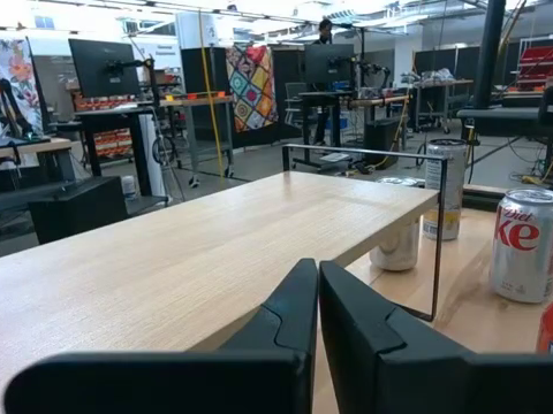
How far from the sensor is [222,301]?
0.194 metres

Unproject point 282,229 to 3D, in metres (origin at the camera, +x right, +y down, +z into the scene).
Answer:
(0.005, 0.017, 0.287)

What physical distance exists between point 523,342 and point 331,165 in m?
4.161

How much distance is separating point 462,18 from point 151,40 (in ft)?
13.139

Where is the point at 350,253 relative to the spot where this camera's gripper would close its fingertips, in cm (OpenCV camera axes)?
(3.7, 1.1, 13.8)

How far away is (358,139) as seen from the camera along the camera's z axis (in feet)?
16.478

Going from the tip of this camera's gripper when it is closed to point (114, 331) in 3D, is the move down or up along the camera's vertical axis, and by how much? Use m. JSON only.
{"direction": "down", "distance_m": 0.038}

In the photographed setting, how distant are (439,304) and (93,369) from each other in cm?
45.4

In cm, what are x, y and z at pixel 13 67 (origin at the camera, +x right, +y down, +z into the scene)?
(-253.0, -134.6, 360.7)

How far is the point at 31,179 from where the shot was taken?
2575 mm

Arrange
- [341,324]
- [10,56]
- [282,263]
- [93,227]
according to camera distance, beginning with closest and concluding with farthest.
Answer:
[341,324] → [282,263] → [93,227] → [10,56]

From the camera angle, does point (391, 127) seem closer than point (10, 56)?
No

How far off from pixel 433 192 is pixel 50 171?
9.291 ft

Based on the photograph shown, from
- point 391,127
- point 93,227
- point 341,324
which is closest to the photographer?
point 341,324

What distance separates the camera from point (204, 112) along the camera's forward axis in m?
4.422

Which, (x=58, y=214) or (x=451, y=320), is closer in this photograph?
(x=451, y=320)

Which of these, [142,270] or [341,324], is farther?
[142,270]

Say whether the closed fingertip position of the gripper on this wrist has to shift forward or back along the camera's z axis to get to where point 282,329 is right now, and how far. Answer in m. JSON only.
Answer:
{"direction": "back", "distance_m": 0.045}

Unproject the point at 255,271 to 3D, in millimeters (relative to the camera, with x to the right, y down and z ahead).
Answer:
(-13, 39, 224)

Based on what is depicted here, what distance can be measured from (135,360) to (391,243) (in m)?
0.487

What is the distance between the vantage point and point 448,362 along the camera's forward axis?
3.8 centimetres

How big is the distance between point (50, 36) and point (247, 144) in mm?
2795

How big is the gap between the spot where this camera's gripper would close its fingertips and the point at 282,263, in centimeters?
12.4

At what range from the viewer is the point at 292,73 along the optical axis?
5.654 m

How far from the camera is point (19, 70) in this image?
3.656 meters

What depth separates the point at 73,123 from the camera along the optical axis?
2.979 meters

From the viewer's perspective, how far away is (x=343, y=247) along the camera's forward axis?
24.9cm
